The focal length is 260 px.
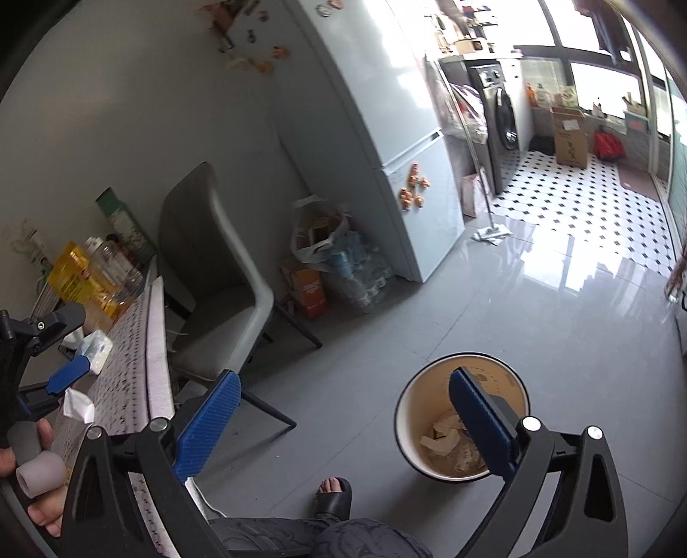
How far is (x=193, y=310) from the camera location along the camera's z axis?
1.007 m

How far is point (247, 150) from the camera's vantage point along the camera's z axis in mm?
992

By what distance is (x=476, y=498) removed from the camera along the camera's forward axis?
0.521 meters

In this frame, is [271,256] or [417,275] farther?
[271,256]

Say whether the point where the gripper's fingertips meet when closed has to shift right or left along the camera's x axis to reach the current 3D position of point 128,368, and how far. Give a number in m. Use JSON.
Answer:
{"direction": "left", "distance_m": 0.345}

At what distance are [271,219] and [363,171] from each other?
20.74 inches

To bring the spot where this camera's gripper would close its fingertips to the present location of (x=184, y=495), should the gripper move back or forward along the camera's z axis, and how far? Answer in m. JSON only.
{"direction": "back", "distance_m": 0.089}

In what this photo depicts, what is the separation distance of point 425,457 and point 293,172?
1238 millimetres

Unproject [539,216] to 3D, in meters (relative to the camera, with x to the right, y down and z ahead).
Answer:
(1.116, -0.448, 1.144)

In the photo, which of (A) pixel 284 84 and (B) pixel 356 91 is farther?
(A) pixel 284 84

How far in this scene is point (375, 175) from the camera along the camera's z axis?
33.90 inches

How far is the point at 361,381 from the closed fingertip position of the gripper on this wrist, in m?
0.901

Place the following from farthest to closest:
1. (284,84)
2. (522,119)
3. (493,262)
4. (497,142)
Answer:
(522,119), (497,142), (493,262), (284,84)

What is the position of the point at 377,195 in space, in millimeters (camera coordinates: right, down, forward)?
(127, -373, 931)

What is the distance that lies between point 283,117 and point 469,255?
106.2 centimetres

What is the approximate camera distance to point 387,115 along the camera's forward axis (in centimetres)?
74.1

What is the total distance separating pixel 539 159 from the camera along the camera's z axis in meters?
1.525

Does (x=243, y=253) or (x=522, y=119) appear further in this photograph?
(x=522, y=119)

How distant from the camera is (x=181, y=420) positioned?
0.069 metres

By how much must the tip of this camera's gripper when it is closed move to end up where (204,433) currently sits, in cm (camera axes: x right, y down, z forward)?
(-4.9, 1.1, -5.6)

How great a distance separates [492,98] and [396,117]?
2.839 feet

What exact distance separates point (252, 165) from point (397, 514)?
1.448 metres

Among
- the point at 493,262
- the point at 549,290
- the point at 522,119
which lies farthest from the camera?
the point at 522,119

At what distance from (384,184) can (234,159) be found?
2.195ft

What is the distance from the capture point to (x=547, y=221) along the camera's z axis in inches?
43.07

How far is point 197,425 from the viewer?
70mm

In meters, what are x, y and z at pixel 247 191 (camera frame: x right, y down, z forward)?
(-0.432, -0.466, 1.071)
